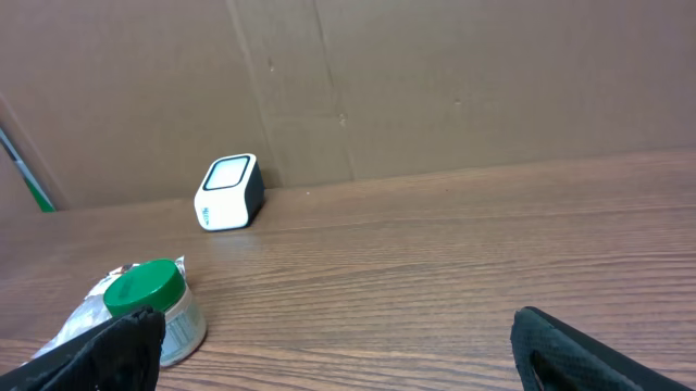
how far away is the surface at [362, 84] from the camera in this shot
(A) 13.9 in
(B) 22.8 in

B

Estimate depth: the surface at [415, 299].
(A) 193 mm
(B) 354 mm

B

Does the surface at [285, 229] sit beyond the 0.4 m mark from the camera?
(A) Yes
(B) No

A

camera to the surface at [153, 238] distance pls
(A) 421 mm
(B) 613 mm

B

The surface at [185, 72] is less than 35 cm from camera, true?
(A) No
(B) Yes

A

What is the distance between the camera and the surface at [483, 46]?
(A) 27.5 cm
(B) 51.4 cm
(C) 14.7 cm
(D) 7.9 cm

B

